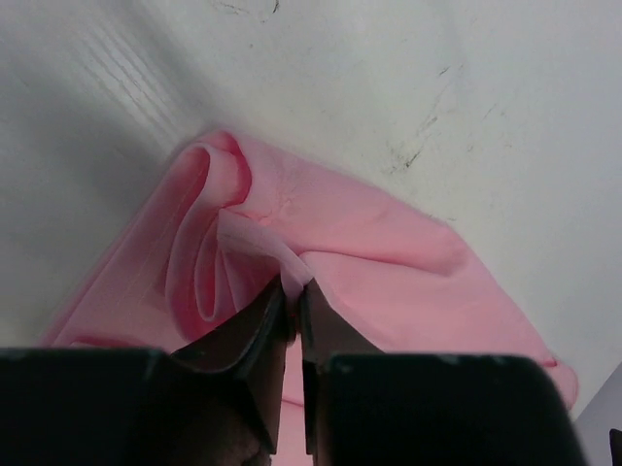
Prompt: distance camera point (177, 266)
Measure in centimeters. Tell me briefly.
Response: From where the picture was taken, point (177, 266) is about 13.7 cm away.

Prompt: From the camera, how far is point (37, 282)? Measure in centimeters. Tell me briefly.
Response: Point (37, 282) sits 11.7 cm from the camera.

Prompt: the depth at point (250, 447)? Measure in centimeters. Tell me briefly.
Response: The range from the camera to point (250, 447) is 7.0 cm.

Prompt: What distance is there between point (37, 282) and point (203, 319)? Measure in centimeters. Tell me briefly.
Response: The distance separating point (37, 282) and point (203, 319) is roughly 5.7 cm.

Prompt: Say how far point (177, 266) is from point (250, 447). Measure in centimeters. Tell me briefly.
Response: From point (177, 266) to point (250, 447) it is 8.1 cm.

